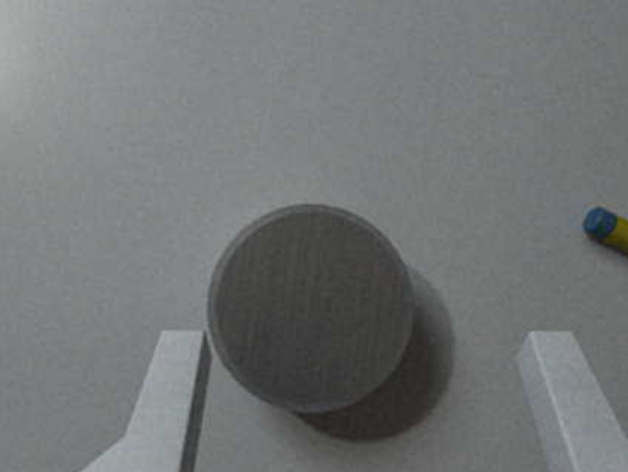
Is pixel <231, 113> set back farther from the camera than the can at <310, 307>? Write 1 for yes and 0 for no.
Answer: 1
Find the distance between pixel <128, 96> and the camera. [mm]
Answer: 250 mm.
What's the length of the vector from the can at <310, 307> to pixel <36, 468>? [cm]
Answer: 14.2 cm.
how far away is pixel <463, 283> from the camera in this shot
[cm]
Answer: 25.4 cm.
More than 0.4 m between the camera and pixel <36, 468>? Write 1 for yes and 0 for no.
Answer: 0
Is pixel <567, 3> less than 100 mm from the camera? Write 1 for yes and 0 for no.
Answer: 0
